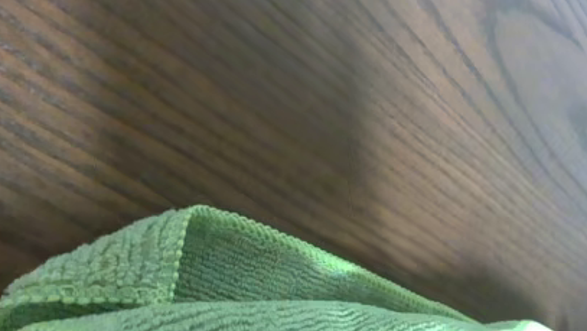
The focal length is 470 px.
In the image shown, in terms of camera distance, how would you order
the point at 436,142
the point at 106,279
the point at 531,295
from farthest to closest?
the point at 531,295
the point at 436,142
the point at 106,279

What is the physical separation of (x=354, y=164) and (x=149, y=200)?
0.079m

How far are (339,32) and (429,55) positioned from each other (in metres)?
0.051

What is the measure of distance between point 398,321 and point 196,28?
10.9cm

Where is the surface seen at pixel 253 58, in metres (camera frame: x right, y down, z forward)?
(-0.013, -0.034, 0.151)

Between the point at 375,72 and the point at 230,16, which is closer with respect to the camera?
the point at 230,16

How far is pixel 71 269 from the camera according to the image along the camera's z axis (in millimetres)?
101

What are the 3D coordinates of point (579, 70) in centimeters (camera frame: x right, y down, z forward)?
(16.8, -5.6, 29.3)

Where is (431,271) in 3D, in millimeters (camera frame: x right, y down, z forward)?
(58, 45, 201)

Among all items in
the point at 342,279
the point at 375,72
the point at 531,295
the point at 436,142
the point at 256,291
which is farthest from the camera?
the point at 531,295

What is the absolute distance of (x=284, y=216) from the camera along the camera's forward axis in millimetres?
155

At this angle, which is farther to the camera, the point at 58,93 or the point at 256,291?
the point at 256,291

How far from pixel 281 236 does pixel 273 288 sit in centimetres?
1.6

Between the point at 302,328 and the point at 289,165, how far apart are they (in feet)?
0.182

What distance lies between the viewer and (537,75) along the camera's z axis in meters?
0.263

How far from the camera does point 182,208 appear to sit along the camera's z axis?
0.129 m

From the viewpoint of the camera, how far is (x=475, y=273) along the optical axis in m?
0.221

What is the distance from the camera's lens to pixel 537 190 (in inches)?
10.16

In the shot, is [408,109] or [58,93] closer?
[58,93]

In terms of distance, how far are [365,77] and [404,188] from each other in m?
0.047

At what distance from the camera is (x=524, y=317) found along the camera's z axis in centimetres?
24.7

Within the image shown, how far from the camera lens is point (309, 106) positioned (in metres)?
0.164

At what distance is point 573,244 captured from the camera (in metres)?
0.282
